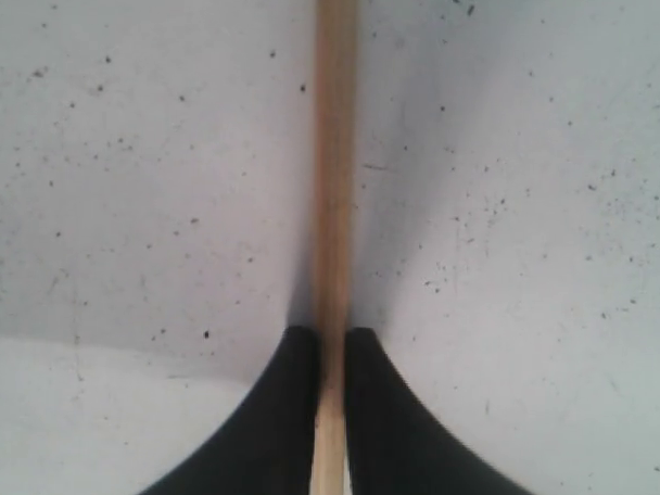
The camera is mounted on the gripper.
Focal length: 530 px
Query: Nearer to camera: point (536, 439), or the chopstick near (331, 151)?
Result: the chopstick near (331, 151)
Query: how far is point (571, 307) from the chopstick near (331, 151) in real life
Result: 7.2 cm
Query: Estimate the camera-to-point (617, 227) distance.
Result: 12.7 cm
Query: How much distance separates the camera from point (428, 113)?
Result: 11.2 cm
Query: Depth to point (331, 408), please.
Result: 10.1 cm
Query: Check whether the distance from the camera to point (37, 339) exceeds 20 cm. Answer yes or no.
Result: no
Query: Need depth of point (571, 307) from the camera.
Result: 13.2 cm
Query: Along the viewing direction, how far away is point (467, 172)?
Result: 11.6 cm
